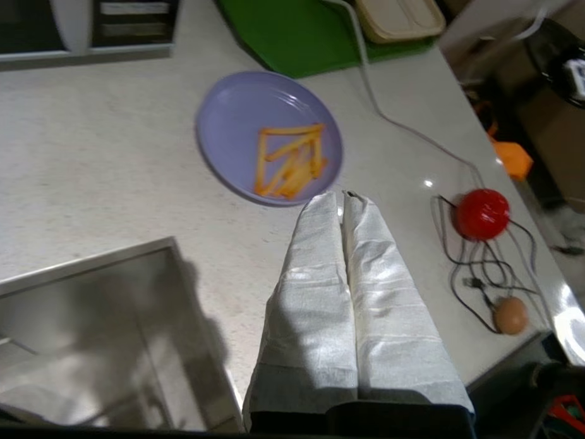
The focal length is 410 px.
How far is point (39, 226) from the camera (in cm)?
40.4
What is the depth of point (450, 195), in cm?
65.8
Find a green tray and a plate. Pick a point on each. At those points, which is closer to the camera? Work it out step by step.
Green tray: pixel (294, 32), depth ≈ 62.6 cm
Plate: pixel (257, 100), depth ≈ 54.9 cm
Comparison: 54.9 < 62.6
Answer: plate
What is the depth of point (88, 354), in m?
0.41
